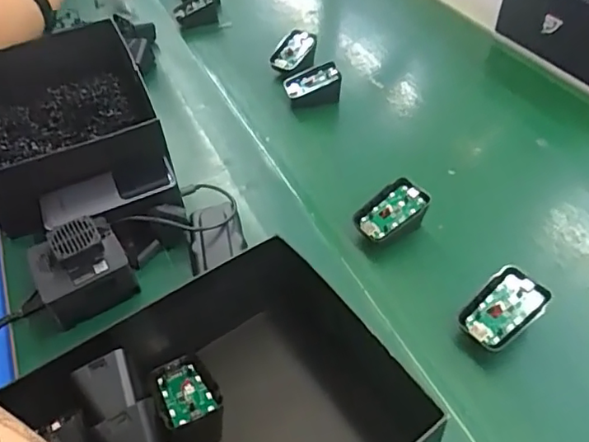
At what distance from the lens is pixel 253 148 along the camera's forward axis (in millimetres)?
633

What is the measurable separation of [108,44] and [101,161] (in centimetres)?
22.4

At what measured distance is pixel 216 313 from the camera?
0.44 meters

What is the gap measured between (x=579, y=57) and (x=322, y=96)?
32.8 centimetres

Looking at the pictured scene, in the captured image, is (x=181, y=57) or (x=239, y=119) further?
(x=181, y=57)

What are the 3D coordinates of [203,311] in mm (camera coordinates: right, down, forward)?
(-72, 70, 425)

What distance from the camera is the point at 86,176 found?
54.5 centimetres

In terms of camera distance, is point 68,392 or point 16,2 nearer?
point 68,392

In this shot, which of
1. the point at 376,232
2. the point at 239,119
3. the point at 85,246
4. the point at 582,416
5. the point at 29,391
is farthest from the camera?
the point at 239,119

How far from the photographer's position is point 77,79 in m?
0.69

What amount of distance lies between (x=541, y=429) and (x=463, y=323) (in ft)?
0.30

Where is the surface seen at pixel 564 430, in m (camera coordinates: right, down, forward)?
(0.196, 0.153, 0.413)

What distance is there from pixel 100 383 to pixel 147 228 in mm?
178

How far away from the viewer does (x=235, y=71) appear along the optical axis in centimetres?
81.4

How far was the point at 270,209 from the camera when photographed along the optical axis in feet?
1.86

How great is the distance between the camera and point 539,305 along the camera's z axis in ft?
1.46

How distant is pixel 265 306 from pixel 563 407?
239 millimetres

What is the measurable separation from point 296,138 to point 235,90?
0.449 ft

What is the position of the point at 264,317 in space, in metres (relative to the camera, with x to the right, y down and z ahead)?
(-0.026, 0.082, 0.466)

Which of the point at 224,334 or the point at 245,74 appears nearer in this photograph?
the point at 224,334

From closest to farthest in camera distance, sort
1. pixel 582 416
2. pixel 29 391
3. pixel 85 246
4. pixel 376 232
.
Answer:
1. pixel 29 391
2. pixel 582 416
3. pixel 85 246
4. pixel 376 232

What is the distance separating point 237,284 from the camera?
43.0cm

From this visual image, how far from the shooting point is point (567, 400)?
16.82 inches
